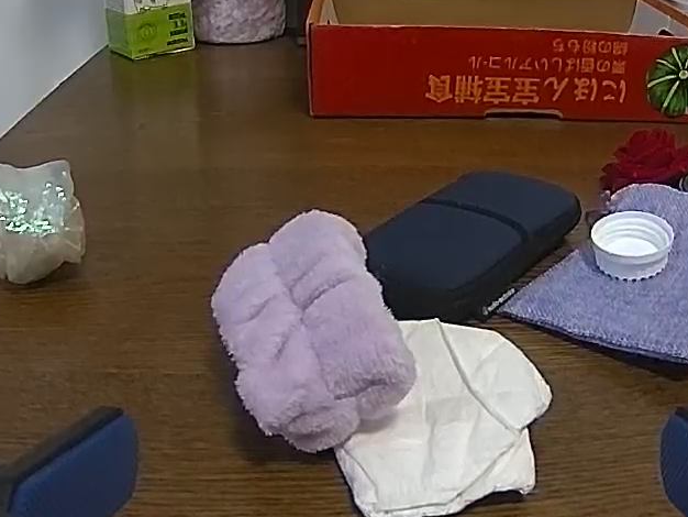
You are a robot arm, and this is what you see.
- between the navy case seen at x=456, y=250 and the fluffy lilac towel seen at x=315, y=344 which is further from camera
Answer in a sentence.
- That's the navy case.
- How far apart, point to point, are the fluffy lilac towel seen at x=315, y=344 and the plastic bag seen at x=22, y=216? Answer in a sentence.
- It's about 18.0 cm.
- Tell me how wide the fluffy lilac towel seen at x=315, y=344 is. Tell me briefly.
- roughly 5.2 cm
